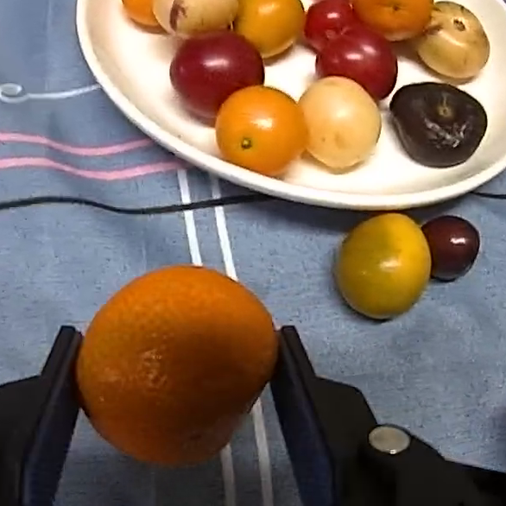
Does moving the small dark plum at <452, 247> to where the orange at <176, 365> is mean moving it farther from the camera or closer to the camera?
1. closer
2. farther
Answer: 1
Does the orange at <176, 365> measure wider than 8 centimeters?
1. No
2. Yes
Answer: 1
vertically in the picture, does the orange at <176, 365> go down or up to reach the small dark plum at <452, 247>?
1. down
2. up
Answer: 2
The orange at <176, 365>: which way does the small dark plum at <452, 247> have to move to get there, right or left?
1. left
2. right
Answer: 1
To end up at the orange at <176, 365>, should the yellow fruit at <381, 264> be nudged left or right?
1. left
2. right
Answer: 1
